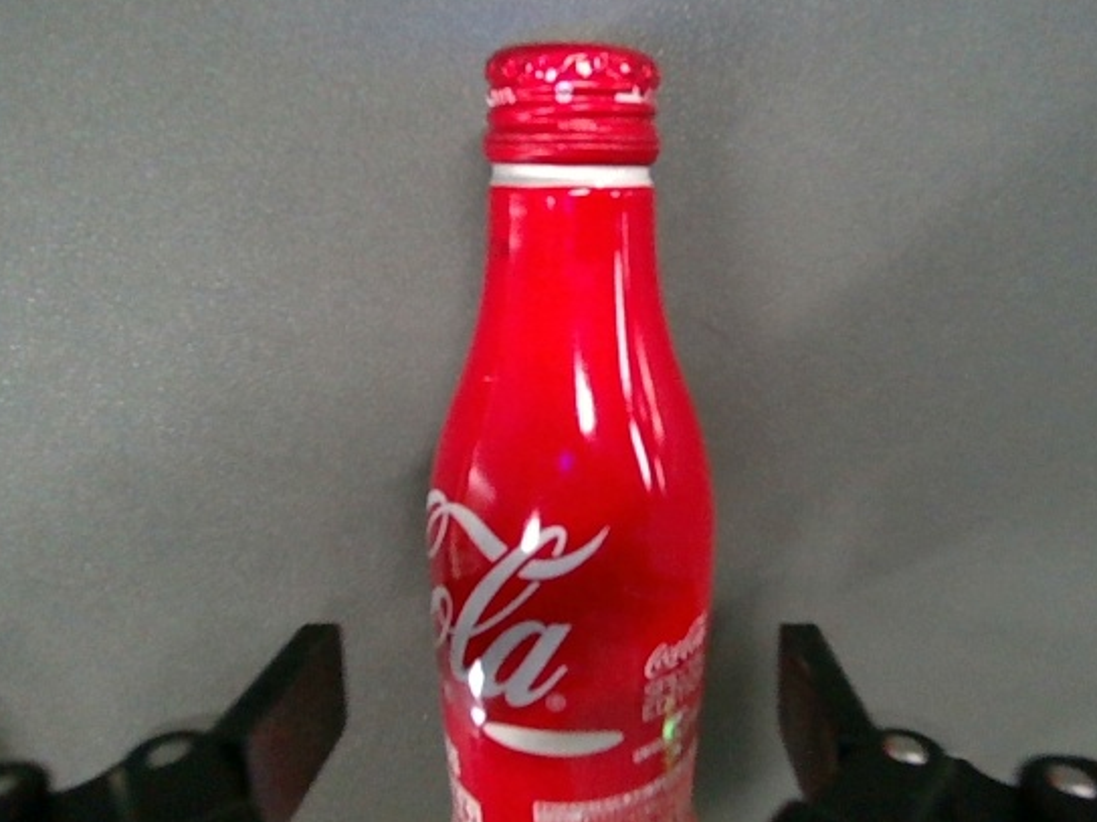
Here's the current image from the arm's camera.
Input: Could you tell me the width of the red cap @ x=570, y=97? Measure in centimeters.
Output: about 1.8 cm
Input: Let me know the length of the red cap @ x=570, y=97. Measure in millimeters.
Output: about 26 mm
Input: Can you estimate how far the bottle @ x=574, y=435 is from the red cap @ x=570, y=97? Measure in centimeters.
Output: about 5.0 cm
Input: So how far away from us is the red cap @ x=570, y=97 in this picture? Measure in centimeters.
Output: about 11.5 cm
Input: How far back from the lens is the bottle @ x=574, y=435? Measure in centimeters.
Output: about 11.5 cm
